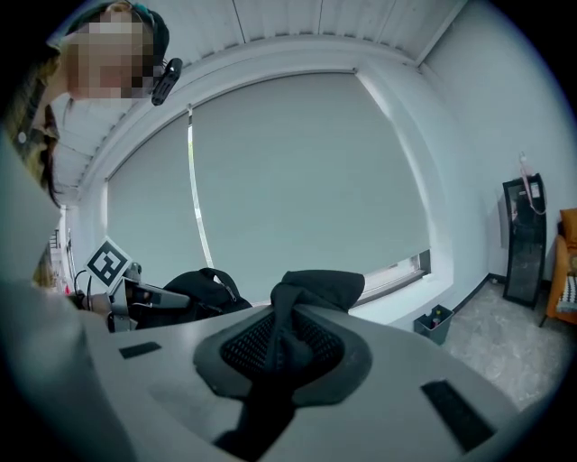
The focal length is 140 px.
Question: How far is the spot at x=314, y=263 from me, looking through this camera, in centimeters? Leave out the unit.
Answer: 84.1

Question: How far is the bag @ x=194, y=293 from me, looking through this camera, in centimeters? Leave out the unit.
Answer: 21.0

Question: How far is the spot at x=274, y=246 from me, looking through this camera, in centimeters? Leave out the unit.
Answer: 84.9

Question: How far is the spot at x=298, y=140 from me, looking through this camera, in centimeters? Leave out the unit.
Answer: 82.2

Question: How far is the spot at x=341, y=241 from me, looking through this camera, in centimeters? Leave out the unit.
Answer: 82.9

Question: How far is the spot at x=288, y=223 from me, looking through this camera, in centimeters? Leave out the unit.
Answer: 84.1

